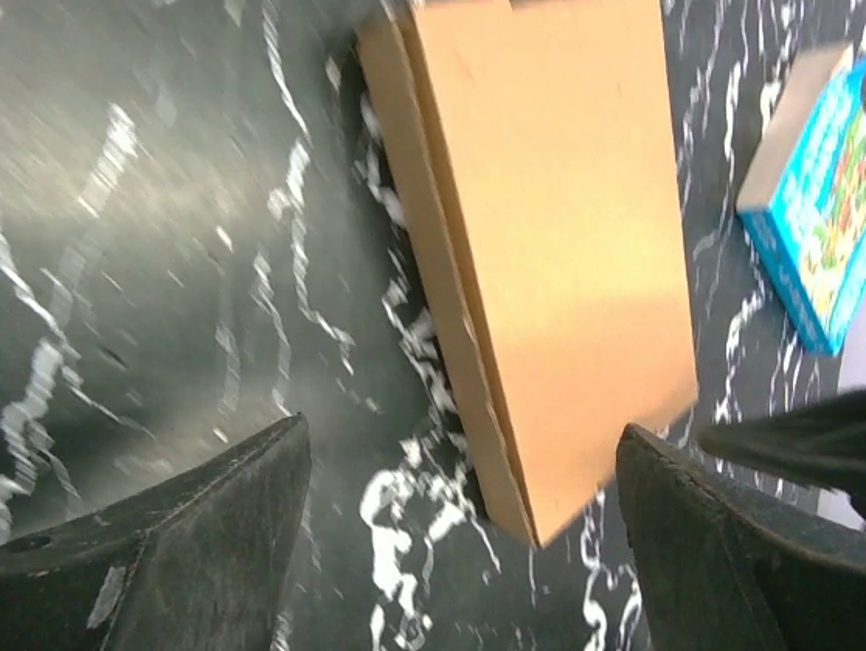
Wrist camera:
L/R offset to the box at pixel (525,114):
Right: 21 millimeters
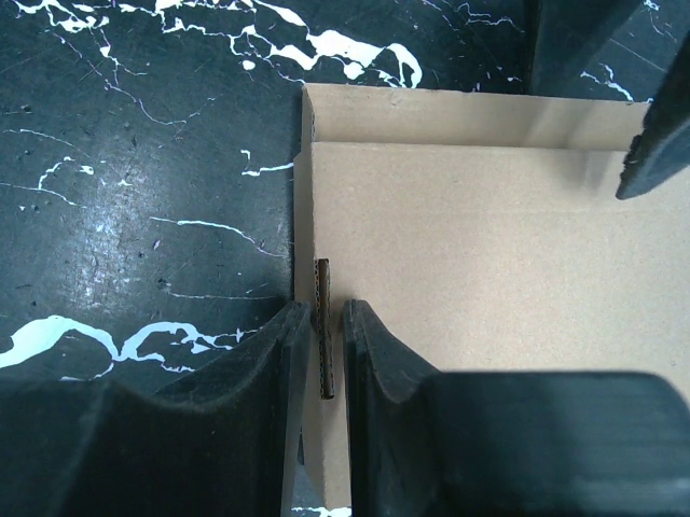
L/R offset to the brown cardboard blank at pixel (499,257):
Right: 67 millimeters
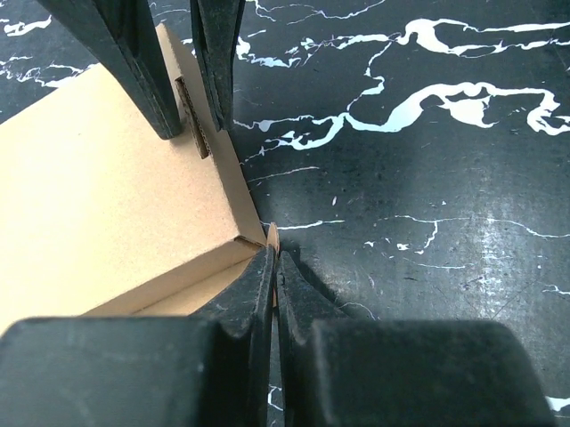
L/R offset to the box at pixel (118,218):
Left: 70 millimeters
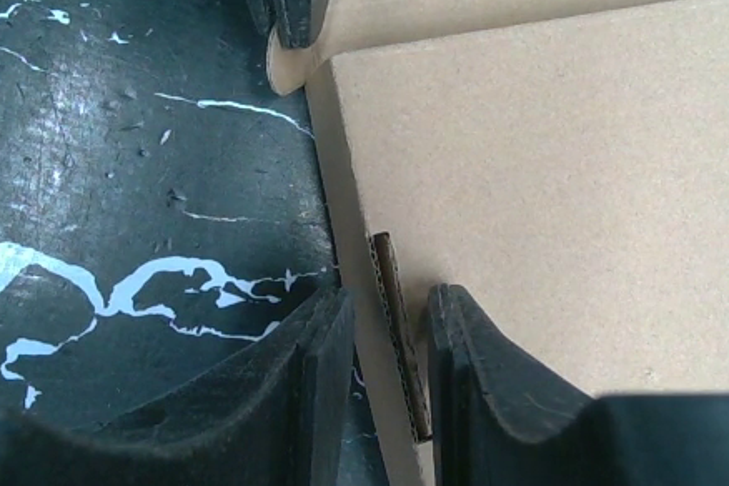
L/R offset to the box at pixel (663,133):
Right: 70 millimeters
